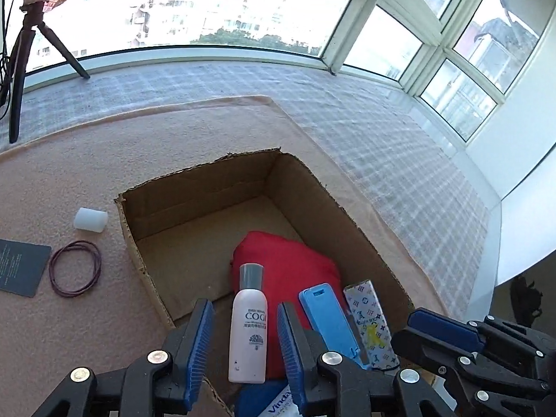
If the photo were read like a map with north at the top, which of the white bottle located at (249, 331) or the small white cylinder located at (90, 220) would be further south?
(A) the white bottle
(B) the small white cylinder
A
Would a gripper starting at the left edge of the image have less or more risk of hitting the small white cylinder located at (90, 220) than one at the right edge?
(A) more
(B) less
A
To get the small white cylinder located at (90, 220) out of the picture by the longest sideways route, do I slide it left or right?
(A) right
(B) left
A
